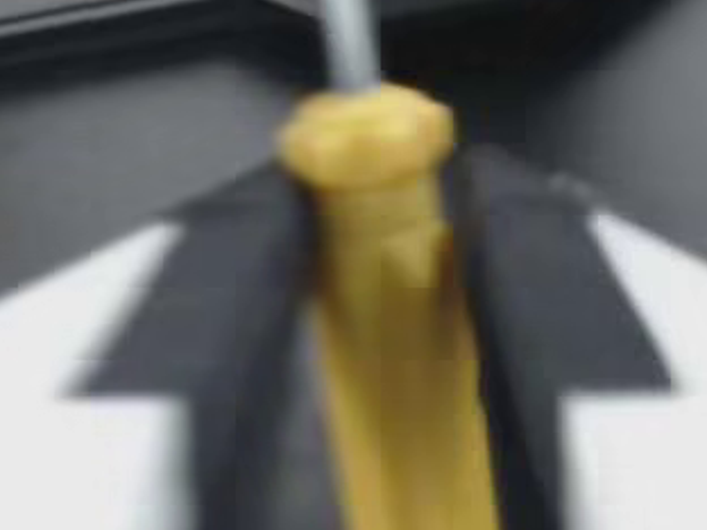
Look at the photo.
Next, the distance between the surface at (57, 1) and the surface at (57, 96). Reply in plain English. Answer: The surface at (57, 1) and the surface at (57, 96) sit about 0.043 metres from each other.
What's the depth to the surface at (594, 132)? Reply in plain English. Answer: The estimated depth of the surface at (594, 132) from the camera is 0.496 metres.
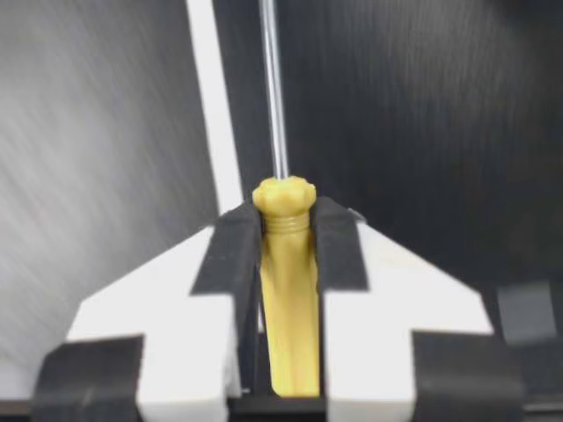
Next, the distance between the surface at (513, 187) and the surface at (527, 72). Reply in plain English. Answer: The surface at (513, 187) and the surface at (527, 72) sit about 0.045 metres from each other.
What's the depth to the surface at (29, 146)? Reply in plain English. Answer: The estimated depth of the surface at (29, 146) from the camera is 0.232 metres.
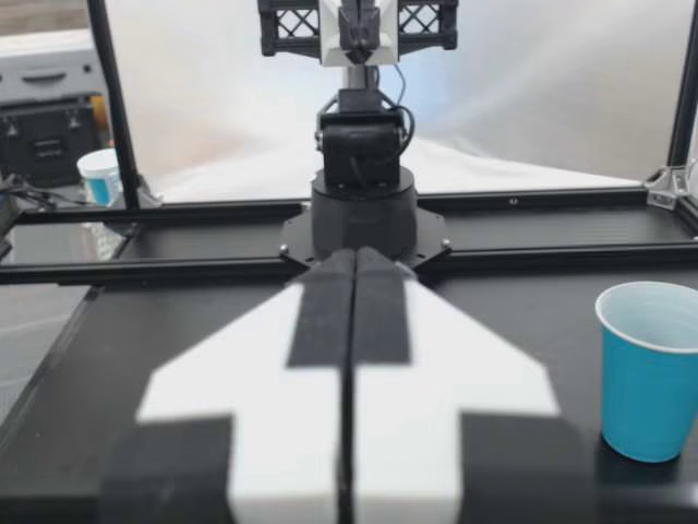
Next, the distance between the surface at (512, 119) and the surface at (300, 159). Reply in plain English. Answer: The surface at (512, 119) and the surface at (300, 159) sit about 0.308 metres from each other.
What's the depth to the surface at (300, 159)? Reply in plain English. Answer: The estimated depth of the surface at (300, 159) from the camera is 1.005 metres.
